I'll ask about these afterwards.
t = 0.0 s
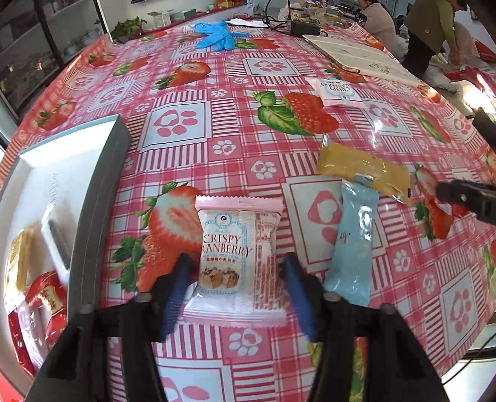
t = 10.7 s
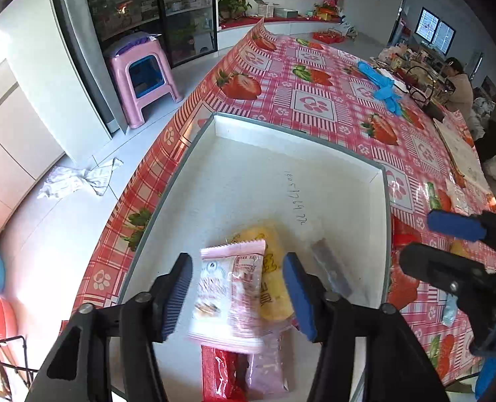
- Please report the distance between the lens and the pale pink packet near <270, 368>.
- 0.117m.
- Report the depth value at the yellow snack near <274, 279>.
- 0.141m.
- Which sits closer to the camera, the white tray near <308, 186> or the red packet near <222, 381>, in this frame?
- The red packet.
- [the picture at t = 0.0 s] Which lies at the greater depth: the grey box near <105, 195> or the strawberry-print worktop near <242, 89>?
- The strawberry-print worktop.
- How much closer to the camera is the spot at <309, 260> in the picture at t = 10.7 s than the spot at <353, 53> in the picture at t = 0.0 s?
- 0.120m.
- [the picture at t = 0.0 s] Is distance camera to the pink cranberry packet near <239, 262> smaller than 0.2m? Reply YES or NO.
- YES.
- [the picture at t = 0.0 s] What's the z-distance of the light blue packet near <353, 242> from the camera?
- 0.117m.
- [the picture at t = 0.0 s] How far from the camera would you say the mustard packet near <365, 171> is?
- 0.143m.
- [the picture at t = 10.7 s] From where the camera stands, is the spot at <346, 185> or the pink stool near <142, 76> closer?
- The spot at <346, 185>.
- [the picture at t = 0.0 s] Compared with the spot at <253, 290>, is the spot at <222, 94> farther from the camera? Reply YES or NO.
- YES.
